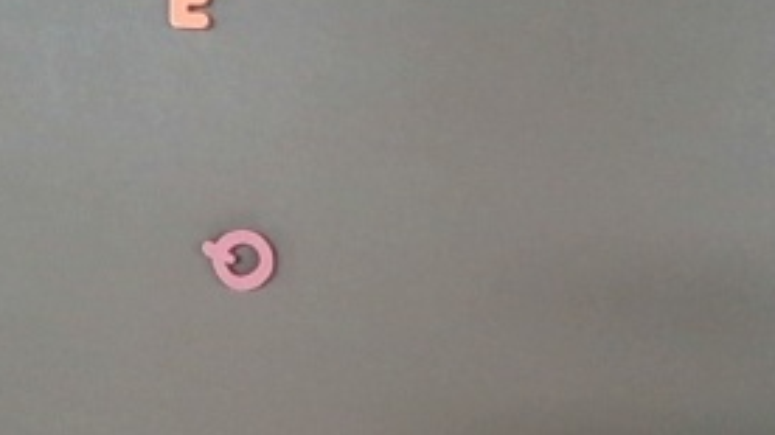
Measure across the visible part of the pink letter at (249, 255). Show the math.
Real size ≈ 3.6 cm
Endpoints: (213, 274), (274, 244)
Size in pixels = √((274 − 213)² + (274 − 244)²) = 68 px
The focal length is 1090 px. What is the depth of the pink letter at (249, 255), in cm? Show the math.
Distance = focal length × real size ÷ size in pixels = 1090 × 3.6 ÷ 68 = 57.7 cm
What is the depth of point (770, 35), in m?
0.569
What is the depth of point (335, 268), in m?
0.590
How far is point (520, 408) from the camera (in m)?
0.599
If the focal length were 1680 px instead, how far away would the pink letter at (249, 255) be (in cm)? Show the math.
Distance = focal length × real size ÷ size in pixels = 1680 × 3.6 ÷ 68 = 88.9 cm
